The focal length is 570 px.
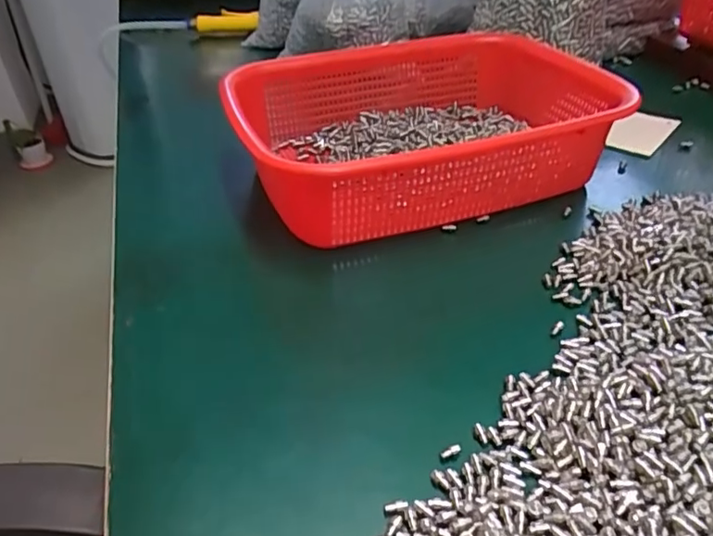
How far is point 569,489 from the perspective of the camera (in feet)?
0.80

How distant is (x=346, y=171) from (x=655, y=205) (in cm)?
23.8

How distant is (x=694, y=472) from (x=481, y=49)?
0.41 metres

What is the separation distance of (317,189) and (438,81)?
0.829ft

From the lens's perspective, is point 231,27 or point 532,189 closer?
point 532,189

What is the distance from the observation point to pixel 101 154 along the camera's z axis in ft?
7.87

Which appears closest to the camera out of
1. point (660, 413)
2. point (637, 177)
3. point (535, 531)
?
point (535, 531)

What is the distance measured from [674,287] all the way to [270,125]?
357 millimetres

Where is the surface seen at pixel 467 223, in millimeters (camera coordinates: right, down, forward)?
(80, -32, 415)

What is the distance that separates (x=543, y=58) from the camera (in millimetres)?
486

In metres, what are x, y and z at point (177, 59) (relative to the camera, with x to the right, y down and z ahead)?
(-0.287, -0.334, 0.921)

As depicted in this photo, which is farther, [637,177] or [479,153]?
[637,177]

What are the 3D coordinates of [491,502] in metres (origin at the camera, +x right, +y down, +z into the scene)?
(0.057, 0.098, 0.241)

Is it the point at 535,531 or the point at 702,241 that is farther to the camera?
the point at 702,241

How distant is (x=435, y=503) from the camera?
0.24 meters

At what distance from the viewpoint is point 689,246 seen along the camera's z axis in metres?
0.35

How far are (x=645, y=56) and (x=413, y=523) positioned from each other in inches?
25.37

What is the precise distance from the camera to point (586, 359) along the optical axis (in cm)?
30.5

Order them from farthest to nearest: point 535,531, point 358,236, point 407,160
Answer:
point 358,236 > point 407,160 > point 535,531

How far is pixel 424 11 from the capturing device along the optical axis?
2.086 feet

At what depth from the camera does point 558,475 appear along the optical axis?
0.25m

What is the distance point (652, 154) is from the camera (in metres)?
0.49

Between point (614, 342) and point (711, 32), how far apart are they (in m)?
0.45
